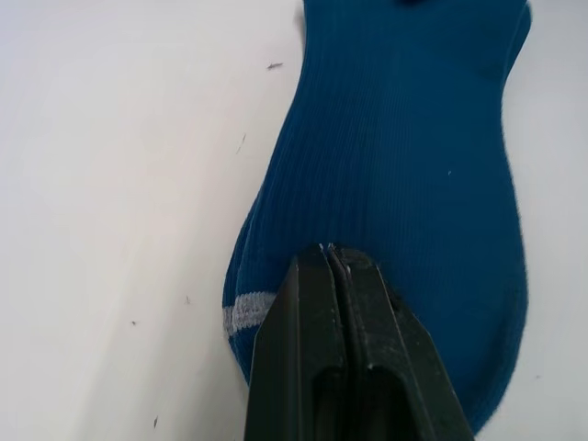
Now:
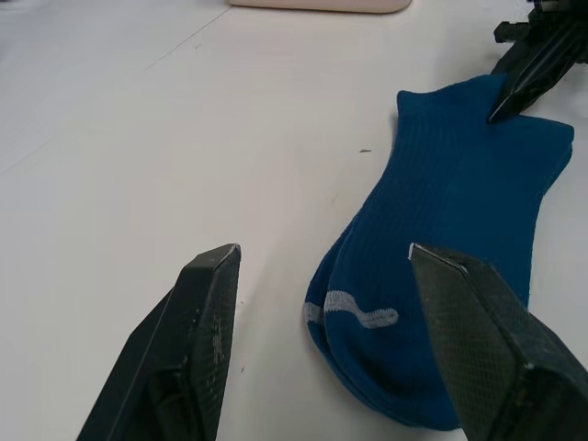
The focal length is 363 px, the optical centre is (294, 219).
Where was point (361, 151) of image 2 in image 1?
[270, 66]
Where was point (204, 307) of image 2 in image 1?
on the gripper
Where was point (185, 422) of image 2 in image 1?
on the gripper
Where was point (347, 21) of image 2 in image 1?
out of view
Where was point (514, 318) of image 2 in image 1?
on the gripper
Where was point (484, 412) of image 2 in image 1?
on the gripper
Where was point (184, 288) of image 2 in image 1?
on the gripper
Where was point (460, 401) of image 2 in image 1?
on the gripper
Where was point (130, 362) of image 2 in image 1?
on the gripper
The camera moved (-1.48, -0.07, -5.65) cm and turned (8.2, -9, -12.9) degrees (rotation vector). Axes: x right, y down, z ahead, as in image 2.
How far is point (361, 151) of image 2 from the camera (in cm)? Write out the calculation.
Match in image 1: (270, 66)
Lens distortion: small
With the camera's turn undone = (270, 66) rotated by (-8.2, 9, 12.9) degrees = (354, 128)
Disparity in y = 128 - 151 = -23 px
Pixels from centre = 128 - 219 = -91 px
Depth = (focal length × move down - pixels from centre × move ahead) / disparity = (363 × (-0.07) - (-91) × (-5.65)) / (-23) = (-25.41 - 514.15) / (-23) = -539.56 / (-23) = 23.5 cm
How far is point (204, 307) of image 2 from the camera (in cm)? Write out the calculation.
Match in image 1: it moves with the camera, so can't triangulate
Estimated depth ≈ 6.6 cm
